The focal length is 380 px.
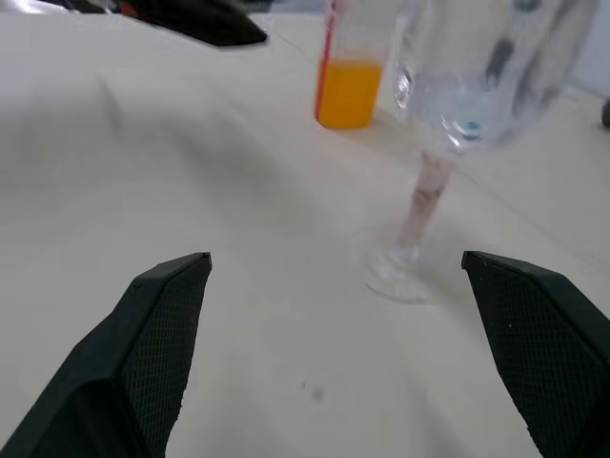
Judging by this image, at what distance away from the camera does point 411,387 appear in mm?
167

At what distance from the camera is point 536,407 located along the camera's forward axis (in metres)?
0.072

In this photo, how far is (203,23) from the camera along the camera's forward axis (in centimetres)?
22.1

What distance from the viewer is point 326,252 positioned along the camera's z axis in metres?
0.228

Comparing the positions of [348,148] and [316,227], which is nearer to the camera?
[316,227]

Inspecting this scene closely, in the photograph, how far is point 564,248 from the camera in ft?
0.828

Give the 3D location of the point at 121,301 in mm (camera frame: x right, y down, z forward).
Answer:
(-33, 14, 70)

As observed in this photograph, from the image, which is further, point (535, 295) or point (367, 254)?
point (367, 254)

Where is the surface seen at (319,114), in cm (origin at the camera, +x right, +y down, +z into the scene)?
(2.0, -10.7, 35.0)

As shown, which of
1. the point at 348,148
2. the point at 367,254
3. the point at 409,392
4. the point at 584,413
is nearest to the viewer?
the point at 584,413

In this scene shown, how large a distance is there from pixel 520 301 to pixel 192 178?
0.767ft

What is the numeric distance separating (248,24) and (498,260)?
0.671 feet

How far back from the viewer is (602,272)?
238 millimetres

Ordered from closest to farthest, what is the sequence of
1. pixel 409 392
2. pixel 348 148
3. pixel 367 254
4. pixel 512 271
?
pixel 512 271, pixel 409 392, pixel 367 254, pixel 348 148

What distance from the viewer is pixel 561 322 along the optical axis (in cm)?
6.6

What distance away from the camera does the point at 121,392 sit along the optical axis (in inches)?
2.26

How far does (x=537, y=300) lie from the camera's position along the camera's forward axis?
73 millimetres

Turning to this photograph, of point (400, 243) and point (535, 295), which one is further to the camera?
point (400, 243)

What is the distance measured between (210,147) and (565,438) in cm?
28.6

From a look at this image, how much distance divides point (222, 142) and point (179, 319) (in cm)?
25.3

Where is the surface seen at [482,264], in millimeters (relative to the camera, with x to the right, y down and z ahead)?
(47, 9, 95)

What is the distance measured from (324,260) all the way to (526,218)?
0.531 feet

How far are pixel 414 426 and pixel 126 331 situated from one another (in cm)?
13.6
